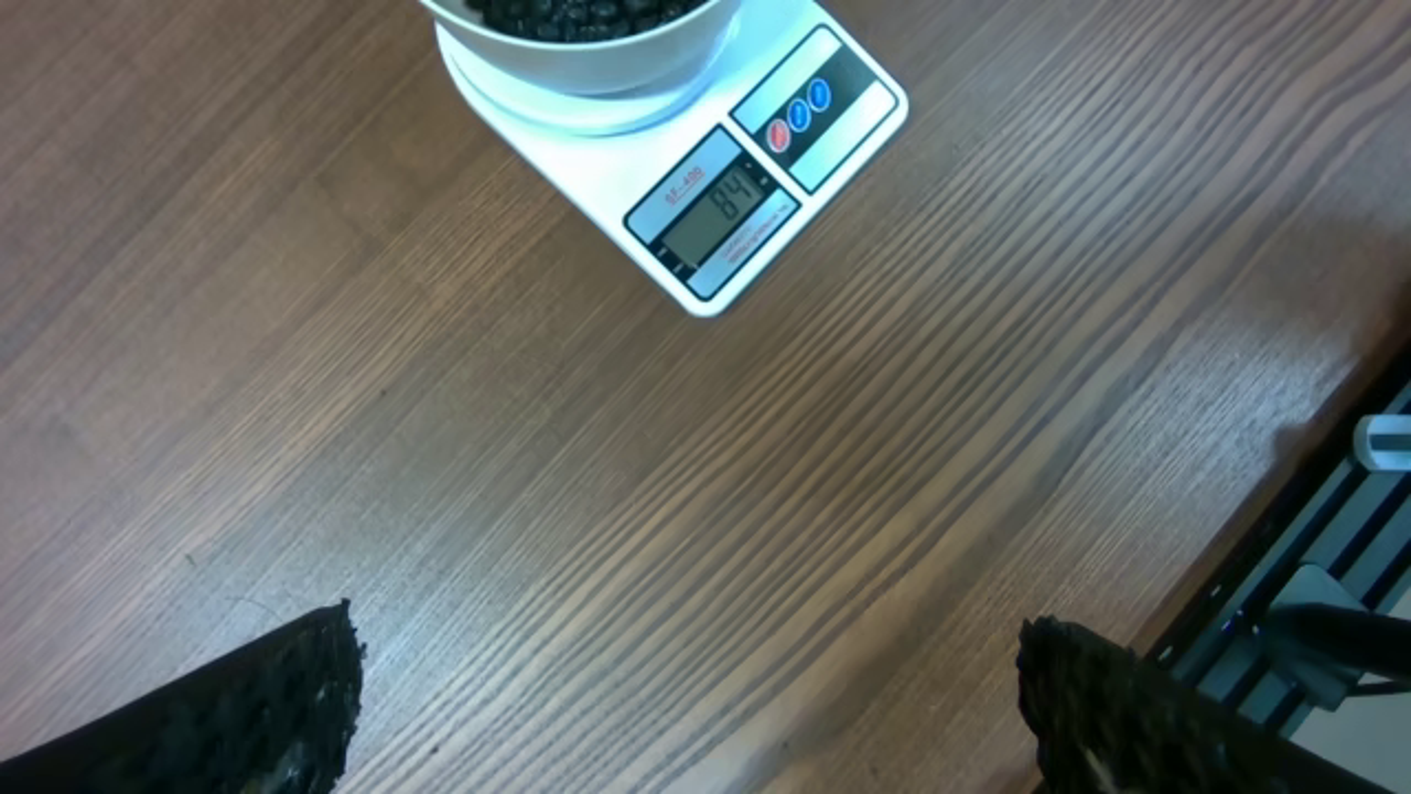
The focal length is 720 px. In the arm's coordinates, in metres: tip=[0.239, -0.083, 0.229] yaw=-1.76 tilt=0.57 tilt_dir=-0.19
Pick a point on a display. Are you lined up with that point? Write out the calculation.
Display: pixel (733, 199)
Where the gripper would land: (704, 530)
Error right in the image ≈ 0.012 m
Error up in the image ≈ 0.154 m
Image right, in the arm's axes = (cos(yaw), sin(yaw)) = (cos(-1.76), sin(-1.76)) = (-0.188, -0.982)
Image up, in the arm's axes = (-sin(yaw), cos(yaw)) = (0.982, -0.188)
Move = error right × image right + error up × image up = 0.012 × (-0.188, -0.982) + 0.154 × (0.982, -0.188) = (0.149, -0.041) m
Target = tip + move = (0.239, -0.083) + (0.149, -0.041) = (0.388, -0.124) m
Length of the move = √(0.149² + (-0.041)²) = 0.155 m
Lined up (within 0.02 m)? 0.155 ≥ 0.02, so no
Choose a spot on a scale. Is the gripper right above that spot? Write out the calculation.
Scale: pixel (702, 164)
Where the gripper would land: (704, 530)
Error right in the image ≈ -0.002 m
Error up in the image ≈ 0.169 m
Image right, in the arm's axes = (cos(yaw), sin(yaw)) = (cos(-1.76), sin(-1.76)) = (-0.188, -0.982)
Image up, in the arm's axes = (-sin(yaw), cos(yaw)) = (0.982, -0.188)
Move = error right × image right + error up × image up = -0.002 × (-0.188, -0.982) + 0.169 × (0.982, -0.188) = (0.166, -0.030) m
Target = tip + move = (0.239, -0.083) + (0.166, -0.030) = (0.405, -0.113) m
Length of the move = √(0.166² + (-0.030)²) = 0.169 m
Lined up (within 0.02 m)? 0.169 ≥ 0.02, so no
